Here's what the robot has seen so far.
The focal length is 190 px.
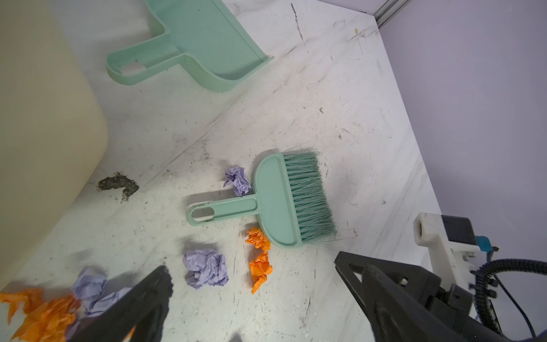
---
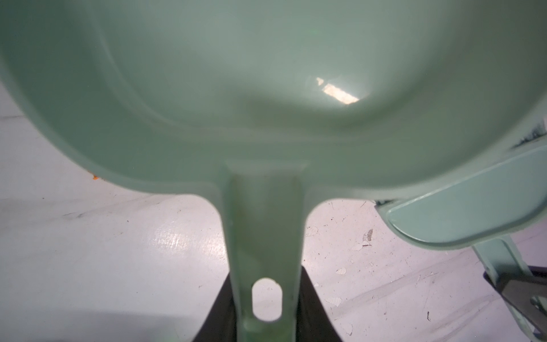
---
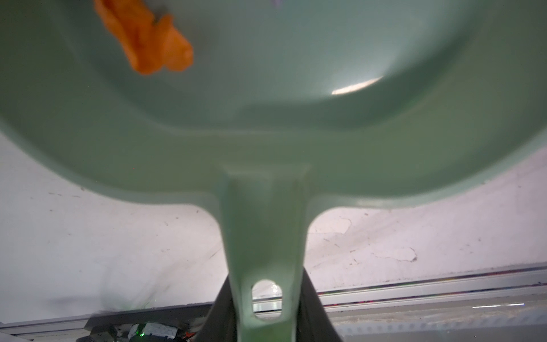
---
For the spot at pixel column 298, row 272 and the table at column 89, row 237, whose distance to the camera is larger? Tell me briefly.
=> The table at column 89, row 237, by depth.
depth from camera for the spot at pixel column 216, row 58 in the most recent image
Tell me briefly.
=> Estimated at 6.3 cm.
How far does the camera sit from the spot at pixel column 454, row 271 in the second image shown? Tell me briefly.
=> Close to 37.6 cm.
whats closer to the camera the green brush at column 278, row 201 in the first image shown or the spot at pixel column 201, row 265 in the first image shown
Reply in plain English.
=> The spot at pixel column 201, row 265 in the first image shown, by the look of it.
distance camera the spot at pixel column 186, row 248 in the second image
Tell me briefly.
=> Roughly 23.6 cm.
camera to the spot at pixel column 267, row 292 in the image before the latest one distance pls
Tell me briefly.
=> Somewhere near 7.5 cm.
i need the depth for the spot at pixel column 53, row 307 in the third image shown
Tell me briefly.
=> It's about 22.7 cm away.
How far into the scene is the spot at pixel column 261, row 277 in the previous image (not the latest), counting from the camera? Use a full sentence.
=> The camera is 6.9 cm from the spot at pixel column 261, row 277 in the previous image (not the latest).
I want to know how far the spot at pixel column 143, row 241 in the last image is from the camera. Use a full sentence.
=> The spot at pixel column 143, row 241 in the last image sits about 13.1 cm away.
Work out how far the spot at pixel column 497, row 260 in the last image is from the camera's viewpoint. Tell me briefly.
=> Close to 12.8 cm.
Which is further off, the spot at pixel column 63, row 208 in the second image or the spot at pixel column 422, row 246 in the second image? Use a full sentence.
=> That would be the spot at pixel column 63, row 208 in the second image.
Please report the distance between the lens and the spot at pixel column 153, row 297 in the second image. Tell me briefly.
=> 23.1 cm, roughly.
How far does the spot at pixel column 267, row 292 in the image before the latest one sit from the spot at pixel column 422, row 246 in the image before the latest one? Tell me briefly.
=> Estimated: 15.7 cm.
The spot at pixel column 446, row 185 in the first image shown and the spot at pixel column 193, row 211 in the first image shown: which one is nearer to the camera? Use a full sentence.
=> The closer one is the spot at pixel column 193, row 211 in the first image shown.
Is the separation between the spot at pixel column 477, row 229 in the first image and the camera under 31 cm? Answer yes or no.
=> no
